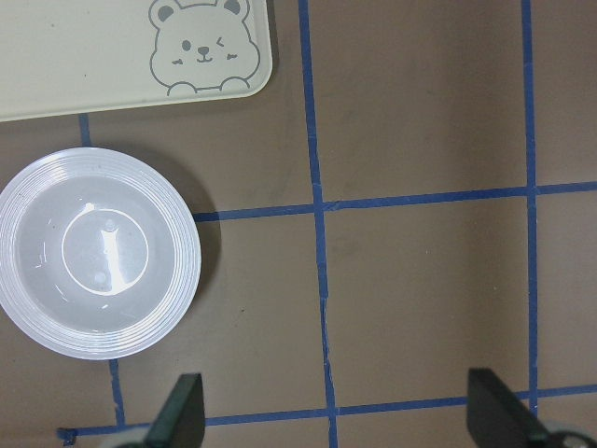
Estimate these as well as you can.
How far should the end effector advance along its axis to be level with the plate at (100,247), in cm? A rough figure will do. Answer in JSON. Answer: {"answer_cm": 32}
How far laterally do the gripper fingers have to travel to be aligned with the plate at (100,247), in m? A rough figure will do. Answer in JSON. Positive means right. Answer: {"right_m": -0.23}
